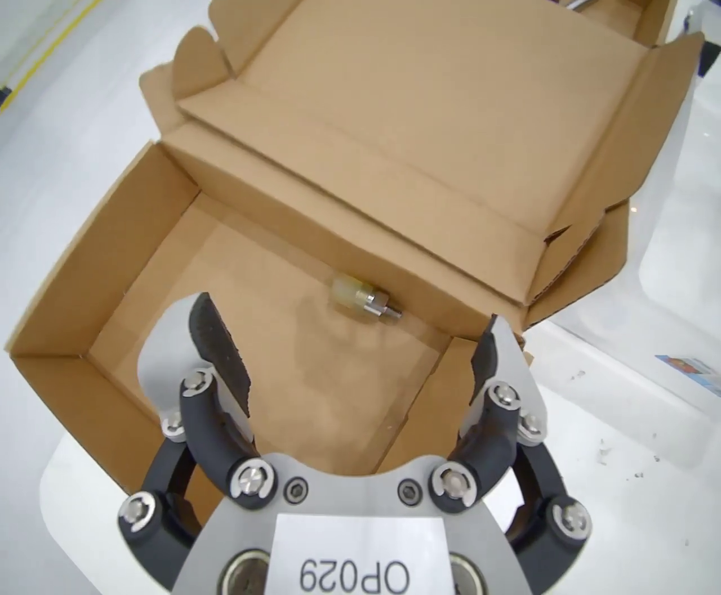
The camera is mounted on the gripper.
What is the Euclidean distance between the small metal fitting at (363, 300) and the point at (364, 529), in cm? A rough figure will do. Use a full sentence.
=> The vector from the small metal fitting at (363, 300) to the point at (364, 529) has a length of 17 cm.
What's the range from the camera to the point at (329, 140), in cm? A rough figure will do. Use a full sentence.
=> In camera coordinates, the point at (329, 140) has a depth of 21 cm.
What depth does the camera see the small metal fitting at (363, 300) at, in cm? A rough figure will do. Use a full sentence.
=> The range from the camera to the small metal fitting at (363, 300) is 22 cm.
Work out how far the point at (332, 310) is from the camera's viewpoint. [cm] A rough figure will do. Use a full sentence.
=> From the lens, the point at (332, 310) is about 24 cm away.
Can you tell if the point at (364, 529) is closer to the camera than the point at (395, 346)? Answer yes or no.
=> yes
